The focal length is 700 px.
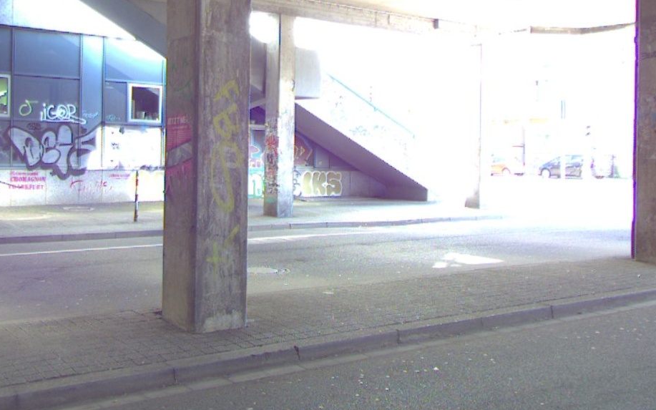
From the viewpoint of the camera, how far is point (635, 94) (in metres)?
10.1

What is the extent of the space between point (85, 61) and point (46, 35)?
1122 millimetres

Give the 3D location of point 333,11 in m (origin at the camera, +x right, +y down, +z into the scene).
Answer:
(0.10, -4.44, 16.78)

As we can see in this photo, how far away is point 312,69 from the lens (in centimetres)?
1726

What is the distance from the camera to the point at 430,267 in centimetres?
918

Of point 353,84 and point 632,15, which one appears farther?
point 353,84

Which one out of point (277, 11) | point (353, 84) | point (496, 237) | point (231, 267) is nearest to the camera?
point (231, 267)

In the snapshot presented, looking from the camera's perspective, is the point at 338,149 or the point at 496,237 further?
the point at 338,149

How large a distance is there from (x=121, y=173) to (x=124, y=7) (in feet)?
14.7

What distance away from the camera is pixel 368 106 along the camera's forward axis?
20258 millimetres

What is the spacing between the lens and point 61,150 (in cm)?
1613

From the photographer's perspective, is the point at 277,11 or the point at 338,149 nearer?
the point at 277,11

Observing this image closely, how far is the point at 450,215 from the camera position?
1810 cm

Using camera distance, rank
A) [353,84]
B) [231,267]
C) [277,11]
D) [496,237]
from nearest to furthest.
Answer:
1. [231,267]
2. [496,237]
3. [277,11]
4. [353,84]

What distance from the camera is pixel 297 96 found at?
61.0 ft

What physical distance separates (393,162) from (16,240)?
41.8ft

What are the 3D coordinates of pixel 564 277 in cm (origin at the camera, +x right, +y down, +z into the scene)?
(244, 71, 818)

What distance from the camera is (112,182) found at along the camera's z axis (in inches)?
675

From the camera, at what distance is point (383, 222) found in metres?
15.4

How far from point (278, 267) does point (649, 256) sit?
4.87 metres

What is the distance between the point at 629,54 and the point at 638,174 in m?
1.57

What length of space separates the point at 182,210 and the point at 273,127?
35.5 ft

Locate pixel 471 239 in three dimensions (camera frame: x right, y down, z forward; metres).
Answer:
(2.31, 0.53, 12.48)
